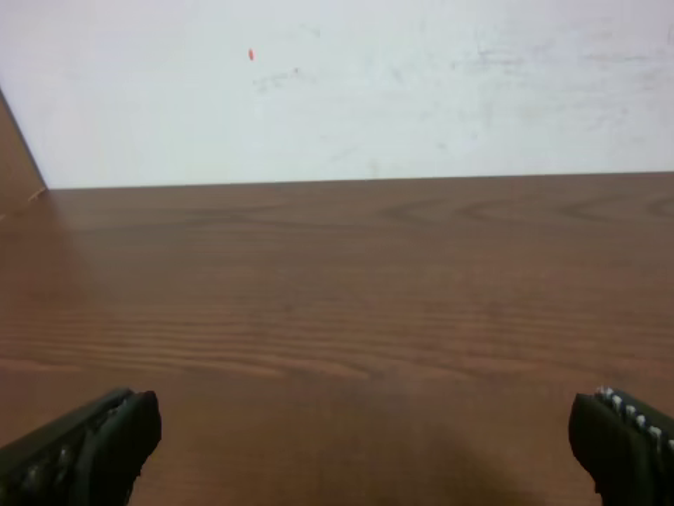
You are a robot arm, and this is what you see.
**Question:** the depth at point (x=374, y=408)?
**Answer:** 29.9 cm.

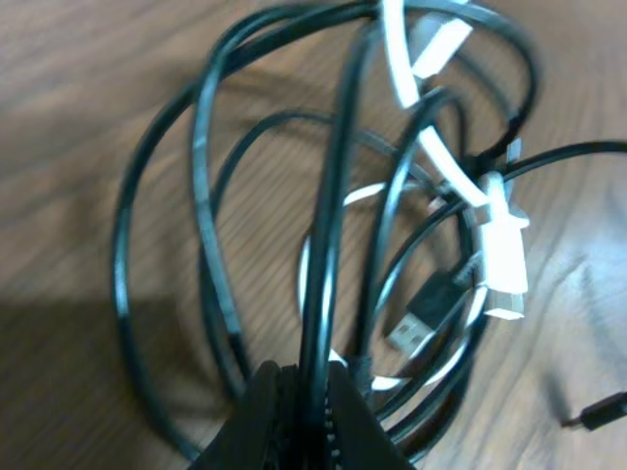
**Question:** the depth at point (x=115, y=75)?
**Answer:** 16.9 cm.

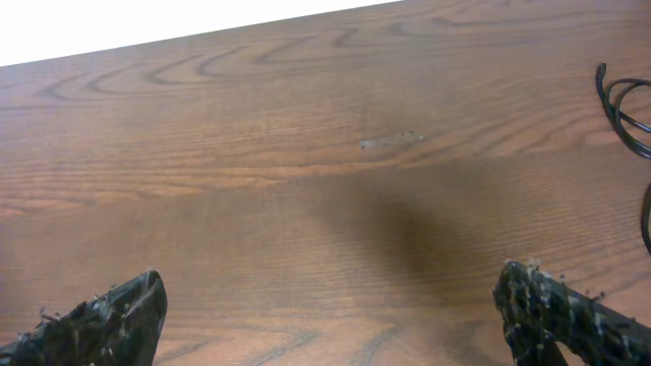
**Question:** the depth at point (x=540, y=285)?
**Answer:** 7.8 cm.

